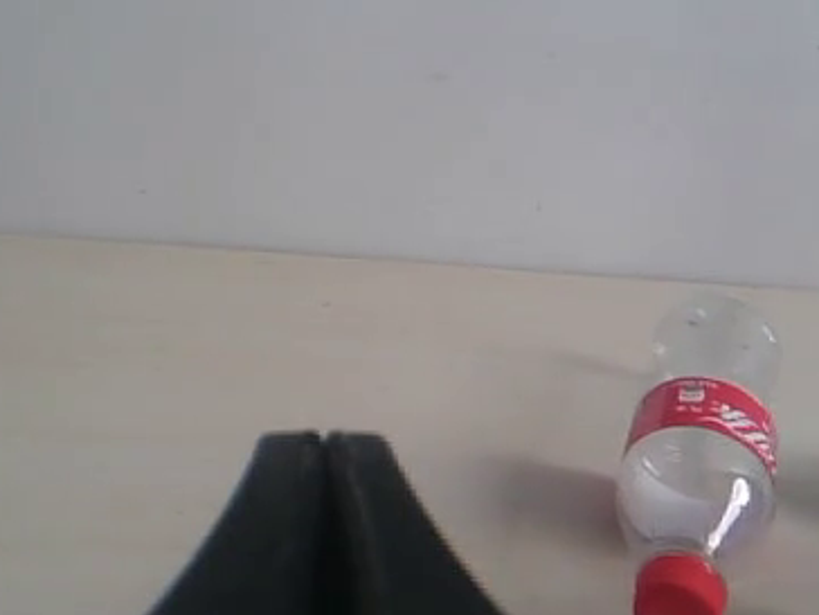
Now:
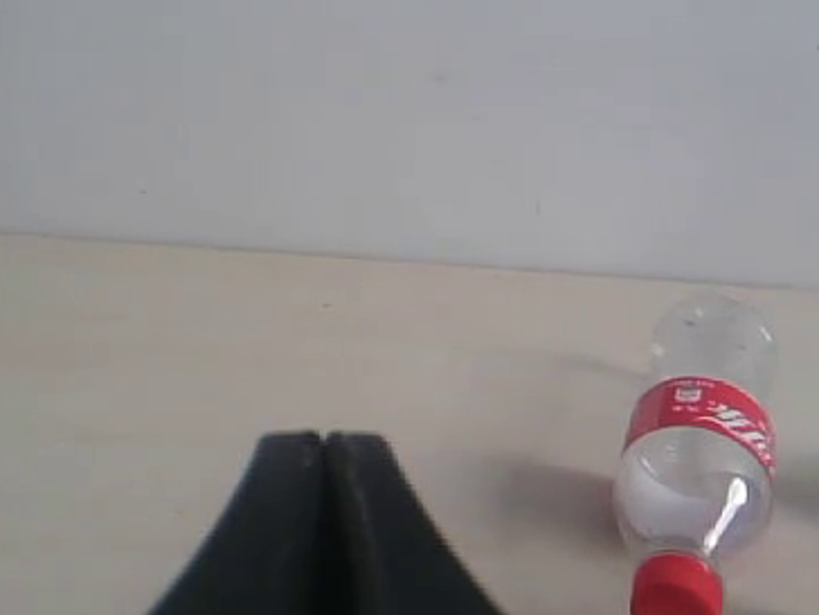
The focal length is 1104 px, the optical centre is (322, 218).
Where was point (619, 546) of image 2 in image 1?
[621, 546]
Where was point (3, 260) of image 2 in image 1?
[2, 258]
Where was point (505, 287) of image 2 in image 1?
[505, 286]
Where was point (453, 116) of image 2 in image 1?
[454, 115]
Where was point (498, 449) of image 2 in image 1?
[499, 449]
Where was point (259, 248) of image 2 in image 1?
[259, 247]
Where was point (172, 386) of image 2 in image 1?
[172, 385]
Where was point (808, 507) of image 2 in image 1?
[810, 508]
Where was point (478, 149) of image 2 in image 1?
[478, 148]
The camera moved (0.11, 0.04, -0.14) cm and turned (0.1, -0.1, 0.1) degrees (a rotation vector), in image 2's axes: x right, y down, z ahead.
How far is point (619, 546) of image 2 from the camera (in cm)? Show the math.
In image 1: (621, 546)
Lens distortion: small
Corrected for the turn = (621, 546) rotated by (-0.1, 0.1, -0.1) degrees = (624, 548)
Parallax in x = 624 - 619 = 5 px, too small to triangulate
Depth by eye ~ 47.6 cm
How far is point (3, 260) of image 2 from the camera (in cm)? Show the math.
In image 1: (2, 258)
Lens distortion: small
Corrected for the turn = (2, 258) rotated by (-0.1, 0.1, -0.1) degrees = (4, 260)
Parallax in x = 4 - 3 = 1 px, too small to triangulate
Depth by eye ~ 66.3 cm
